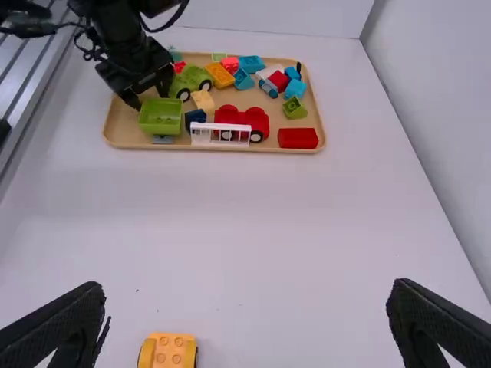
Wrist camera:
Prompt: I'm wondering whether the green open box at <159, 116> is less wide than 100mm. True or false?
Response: True.

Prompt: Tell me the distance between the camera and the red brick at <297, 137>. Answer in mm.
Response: 511mm.

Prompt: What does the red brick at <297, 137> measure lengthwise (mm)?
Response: 68mm.

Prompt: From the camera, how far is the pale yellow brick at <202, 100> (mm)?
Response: 538mm.

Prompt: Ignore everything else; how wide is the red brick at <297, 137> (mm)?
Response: 37mm.

